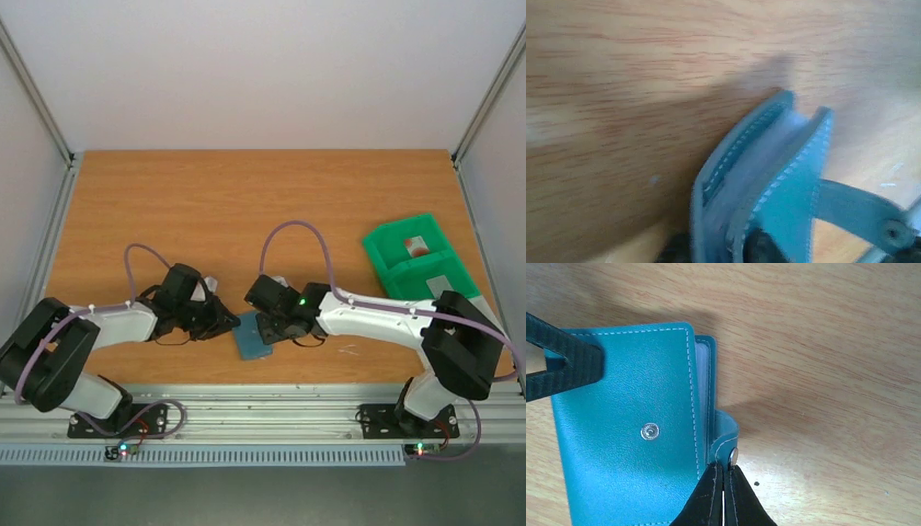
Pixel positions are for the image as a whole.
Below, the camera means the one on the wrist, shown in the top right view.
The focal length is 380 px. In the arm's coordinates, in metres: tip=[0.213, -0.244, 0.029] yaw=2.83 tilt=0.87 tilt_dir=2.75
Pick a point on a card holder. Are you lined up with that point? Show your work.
Card holder: at (751, 179)
Spot straight below the gripper: (664, 213)
Gap right in the image ≈ 0.020 m
Gap up in the image ≈ 0.007 m
Image right, in the arm's axes = (cos(yaw), sin(yaw)) = (cos(2.83), sin(2.83)) = (-0.952, 0.307)
Image up, in the arm's axes = (-sin(yaw), cos(yaw)) = (-0.307, -0.952)
Move = gap right × image right + gap up × image up = 0.020 × (-0.952, 0.307) + 0.007 × (-0.307, -0.952) = (-0.021, -0.001) m
Goal = tip + move = (0.213, -0.244) + (-0.021, -0.001) = (0.192, -0.245) m
Distance to move = √((-0.021)² + (-0.001)²) = 0.021 m
Lined up (within 0.02 m)? 0.021 ≥ 0.02, so no
